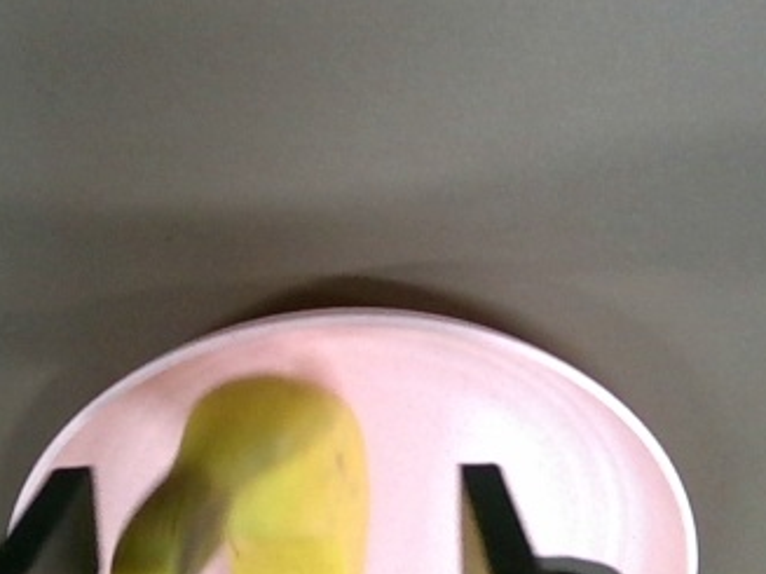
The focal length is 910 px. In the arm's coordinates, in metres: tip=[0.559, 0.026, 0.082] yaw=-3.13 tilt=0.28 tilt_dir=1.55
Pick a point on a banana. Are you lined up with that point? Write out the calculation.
Banana: at (268, 476)
Spot straight below the gripper: (285, 420)
Gap right in the image ≈ -0.003 m
Gap up in the image ≈ -0.006 m
Image right, in the arm's axes = (cos(yaw), sin(yaw)) = (cos(-3.13), sin(-3.13)) = (-1.000, -0.012)
Image up, in the arm's axes = (-sin(yaw), cos(yaw)) = (0.012, -1.000)
Move = gap right · image right + gap up · image up = -0.003 · (-1.000, -0.012) + (-0.006) · (0.012, -1.000) = (0.003, 0.006) m
New position = tip + move = (0.559, 0.026) + (0.003, 0.006) = (0.562, 0.032) m
Length of the move = √(0.003² + 0.006²) = 0.007 m
Lined up (within 0.02 m)? 0.007 < 0.02, so yes
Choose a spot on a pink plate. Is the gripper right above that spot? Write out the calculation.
Pink plate: at (443, 394)
Spot straight below the gripper: (285, 420)
Gap right in the image ≈ 0.040 m
Gap up in the image ≈ -0.029 m (measured in the arm's xy plane; from this camera angle, the point appears above the landing spot)
Image right, in the arm's axes = (cos(yaw), sin(yaw)) = (cos(-3.13), sin(-3.13)) = (-1.000, -0.012)
Image up, in the arm's axes = (-sin(yaw), cos(yaw)) = (0.012, -1.000)
Move = gap right · image right + gap up · image up = 0.040 · (-1.000, -0.012) + (-0.029) · (0.012, -1.000) = (-0.040, 0.029) m
New position = tip + move = (0.559, 0.026) + (-0.040, 0.029) = (0.519, 0.055) m
Length of the move = √((-0.040)² + 0.029²) = 0.049 m
Lined up (within 0.02 m)? 0.049 ≥ 0.02, so no
